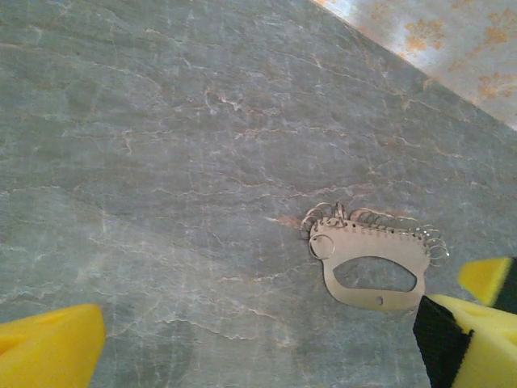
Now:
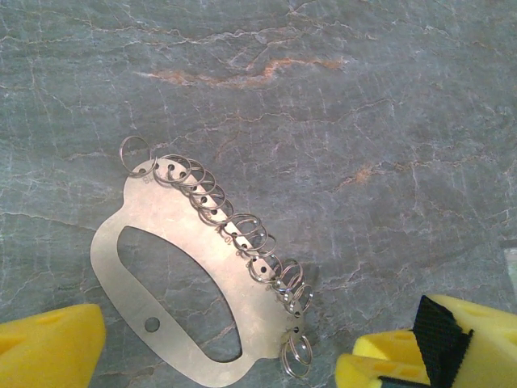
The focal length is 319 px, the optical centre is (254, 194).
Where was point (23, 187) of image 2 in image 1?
[189, 301]
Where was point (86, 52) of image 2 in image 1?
[235, 202]
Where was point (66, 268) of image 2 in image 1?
[209, 368]
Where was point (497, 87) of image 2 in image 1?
out of view
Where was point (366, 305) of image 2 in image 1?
out of view
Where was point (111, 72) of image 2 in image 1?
[250, 217]
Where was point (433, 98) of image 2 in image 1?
[478, 243]
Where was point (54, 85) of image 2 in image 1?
[215, 225]
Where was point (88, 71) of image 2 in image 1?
[236, 216]
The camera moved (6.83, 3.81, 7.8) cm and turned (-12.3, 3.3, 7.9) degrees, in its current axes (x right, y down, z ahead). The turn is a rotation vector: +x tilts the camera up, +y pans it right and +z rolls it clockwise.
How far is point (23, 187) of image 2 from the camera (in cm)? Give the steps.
Same point in image 1: (189, 301)
Lens distortion: small
Corrected for the turn = (189, 301) rotated by (12.3, -3.3, -7.9) degrees = (184, 239)
Shift in x = 184 - 23 = 161 px
Pixels from centre = 184 - 254 = -70 px
Depth = (focal length × move right - pixels from centre × move ahead) / shift = (319 × 6.83 - (-70) × 7.8) / 161 = (2178.77 - (-546)) / 161 = 2724.77 / 161 = 16.9 cm
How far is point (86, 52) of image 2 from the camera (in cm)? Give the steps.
Same point in image 1: (235, 202)
Lens distortion: small
Corrected for the turn = (235, 202) rotated by (12.3, -3.3, -7.9) degrees = (212, 137)
Shift in x = 212 - 86 = 126 px
Pixels from centre = 212 - 254 = -42 px
Depth = (focal length × move right - pixels from centre × move ahead) / shift = (319 × 6.83 - (-42) × 7.8) / 126 = (2178.77 - (-327.6)) / 126 = 2506.37 / 126 = 19.9 cm
